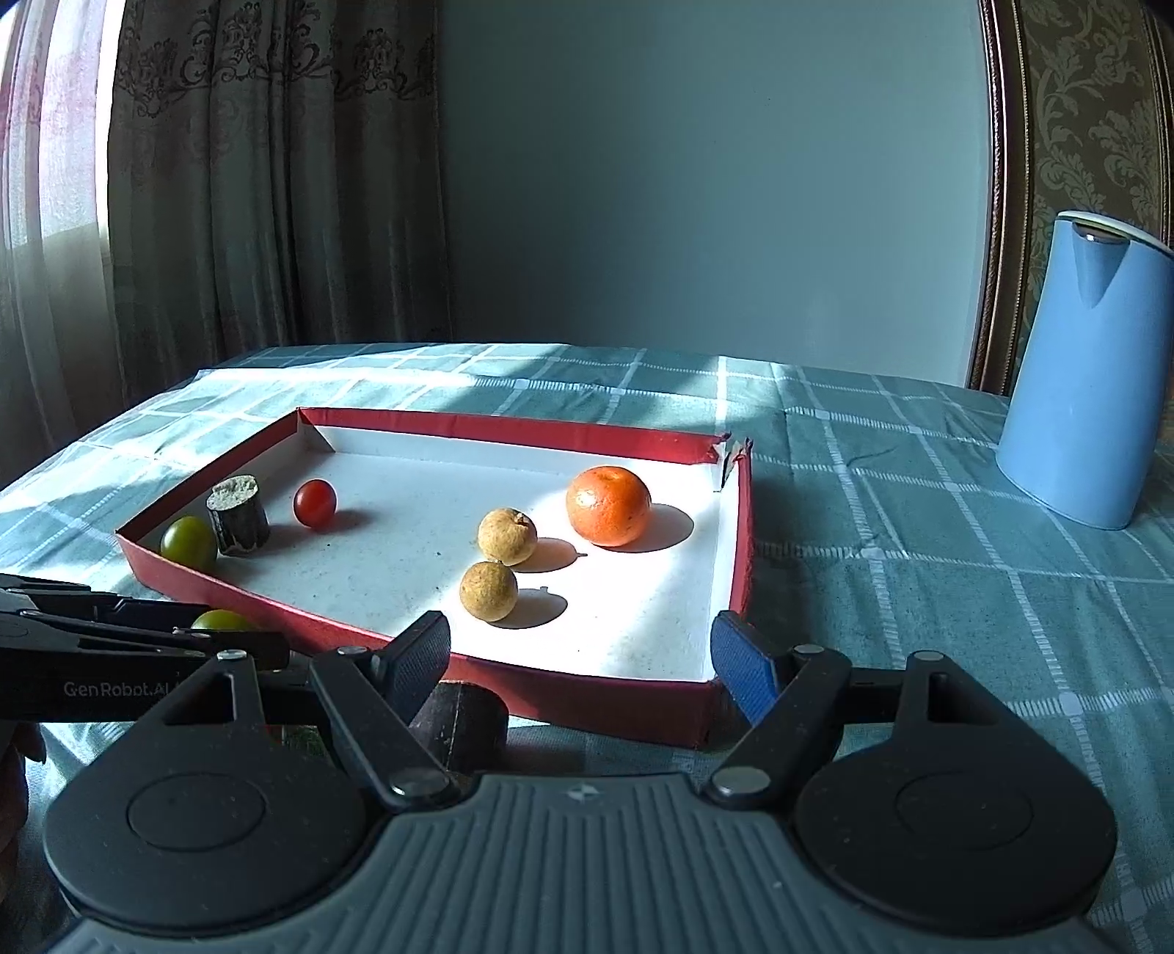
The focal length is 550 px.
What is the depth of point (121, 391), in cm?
66.9
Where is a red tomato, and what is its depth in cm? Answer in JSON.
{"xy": [315, 501], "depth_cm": 28.4}
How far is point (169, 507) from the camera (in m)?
0.266
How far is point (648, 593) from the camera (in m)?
0.251
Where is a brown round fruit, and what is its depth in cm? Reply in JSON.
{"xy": [486, 584], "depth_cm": 22.3}
